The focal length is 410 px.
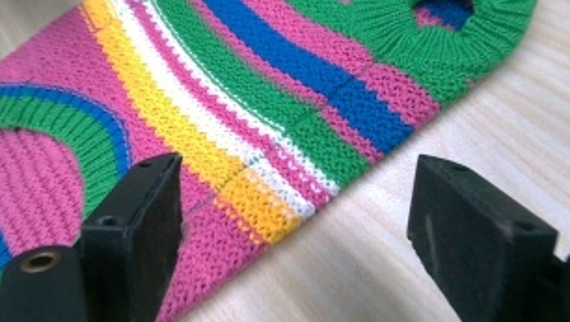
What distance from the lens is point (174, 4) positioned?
0.618 ft

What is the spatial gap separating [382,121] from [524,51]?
0.062 metres

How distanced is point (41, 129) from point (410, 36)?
0.161 m

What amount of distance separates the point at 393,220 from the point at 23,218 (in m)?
0.145

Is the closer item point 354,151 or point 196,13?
point 354,151

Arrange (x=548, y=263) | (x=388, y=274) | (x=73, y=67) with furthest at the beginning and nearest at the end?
(x=73, y=67) → (x=388, y=274) → (x=548, y=263)

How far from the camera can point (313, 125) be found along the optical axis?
15.0 centimetres

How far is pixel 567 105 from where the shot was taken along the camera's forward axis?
0.146 metres

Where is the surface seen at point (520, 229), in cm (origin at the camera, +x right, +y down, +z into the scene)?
(3.8, 1.1, 6.8)

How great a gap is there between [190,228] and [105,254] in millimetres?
77

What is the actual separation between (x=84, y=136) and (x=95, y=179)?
0.072 feet

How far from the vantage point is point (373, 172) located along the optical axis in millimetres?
147

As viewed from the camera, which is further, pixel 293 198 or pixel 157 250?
pixel 293 198

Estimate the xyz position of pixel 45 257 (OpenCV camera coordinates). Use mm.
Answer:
(-40, 16, 64)

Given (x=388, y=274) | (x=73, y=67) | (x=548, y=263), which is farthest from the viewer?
(x=73, y=67)

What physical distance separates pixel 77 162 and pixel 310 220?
100 millimetres

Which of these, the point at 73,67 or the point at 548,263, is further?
the point at 73,67

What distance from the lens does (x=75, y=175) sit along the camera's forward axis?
16.3cm

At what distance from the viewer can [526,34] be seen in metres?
0.159

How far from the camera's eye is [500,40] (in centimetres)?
15.0

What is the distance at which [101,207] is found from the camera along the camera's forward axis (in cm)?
7.1

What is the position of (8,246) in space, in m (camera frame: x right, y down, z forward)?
(-0.111, 0.035, 0.155)

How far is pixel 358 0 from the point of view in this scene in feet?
0.560
